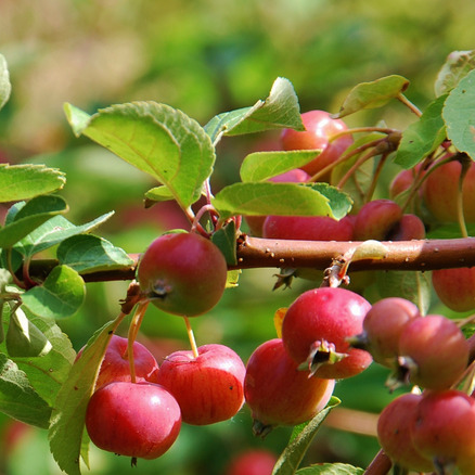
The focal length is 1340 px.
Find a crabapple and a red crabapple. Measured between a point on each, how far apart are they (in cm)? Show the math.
Crabapple: pixel (132, 419), depth ≈ 34.0 cm
Red crabapple: pixel (281, 389), depth ≈ 34.8 cm
Offset in the image plane ≈ 3.9 cm
Depth offset = 34.8 − 34.0 = 0.8 cm
Distance = √(offset in the image plane² + depth offset²) = √(3.9² + 0.8²) = 4.0 cm
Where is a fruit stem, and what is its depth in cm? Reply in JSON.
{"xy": [135, 335], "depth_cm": 36.0}
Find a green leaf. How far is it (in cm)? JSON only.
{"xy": [157, 144], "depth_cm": 32.2}
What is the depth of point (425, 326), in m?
0.296
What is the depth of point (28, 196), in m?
0.345
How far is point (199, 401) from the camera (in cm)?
36.0
